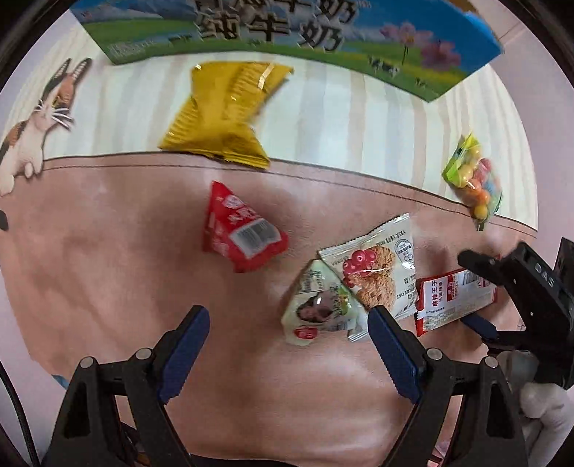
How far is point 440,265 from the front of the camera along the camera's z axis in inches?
7.31

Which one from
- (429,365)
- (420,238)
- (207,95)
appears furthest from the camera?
(420,238)

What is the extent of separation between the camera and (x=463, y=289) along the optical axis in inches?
7.17

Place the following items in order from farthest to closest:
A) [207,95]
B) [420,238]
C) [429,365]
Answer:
[420,238] > [207,95] > [429,365]

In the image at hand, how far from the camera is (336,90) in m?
0.16

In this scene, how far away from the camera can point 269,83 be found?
133 mm

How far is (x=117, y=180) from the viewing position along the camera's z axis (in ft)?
0.49

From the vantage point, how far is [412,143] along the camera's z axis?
0.17 meters

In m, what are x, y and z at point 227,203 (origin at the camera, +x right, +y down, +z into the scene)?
(-0.040, -0.020, 0.148)

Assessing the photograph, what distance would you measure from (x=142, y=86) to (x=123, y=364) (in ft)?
0.66

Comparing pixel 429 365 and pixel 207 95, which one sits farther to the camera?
pixel 207 95

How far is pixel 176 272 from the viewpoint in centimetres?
16.2

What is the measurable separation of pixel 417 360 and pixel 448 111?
0.24 m

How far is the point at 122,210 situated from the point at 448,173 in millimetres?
304

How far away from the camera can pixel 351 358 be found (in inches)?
7.35

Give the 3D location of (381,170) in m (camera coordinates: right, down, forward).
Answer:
(0.079, -0.054, 0.173)

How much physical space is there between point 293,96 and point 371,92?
71 millimetres

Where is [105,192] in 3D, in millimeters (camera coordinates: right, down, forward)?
(-161, -38, 149)

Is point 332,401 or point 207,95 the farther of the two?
point 332,401

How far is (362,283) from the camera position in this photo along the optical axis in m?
0.17

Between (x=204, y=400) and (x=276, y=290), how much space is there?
0.15m

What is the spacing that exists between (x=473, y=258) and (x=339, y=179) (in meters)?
0.14

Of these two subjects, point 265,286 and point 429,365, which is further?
point 265,286
